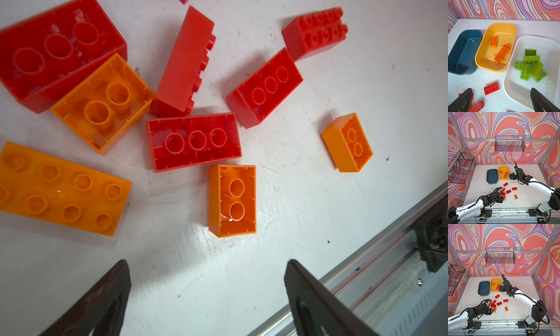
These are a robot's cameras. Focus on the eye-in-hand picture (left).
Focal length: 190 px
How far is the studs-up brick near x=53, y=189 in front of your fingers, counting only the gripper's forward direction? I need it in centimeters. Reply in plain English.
To be level with the studs-up brick near x=53, y=189, the gripper must still advance 2.4 centimeters.
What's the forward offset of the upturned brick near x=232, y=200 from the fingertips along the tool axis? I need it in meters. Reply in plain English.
In the gripper's forward direction, the gap from the tips to the upturned brick near x=232, y=200 measures 0.055 meters.
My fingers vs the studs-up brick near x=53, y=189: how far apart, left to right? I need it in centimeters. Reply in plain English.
The horizontal offset in the image from the tool tip to the studs-up brick near x=53, y=189 is 8.1 centimeters left.
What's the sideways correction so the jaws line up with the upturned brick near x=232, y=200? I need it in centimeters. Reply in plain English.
The lateral offset of the upturned brick near x=232, y=200 from the gripper fingertips is 2.1 centimeters right.
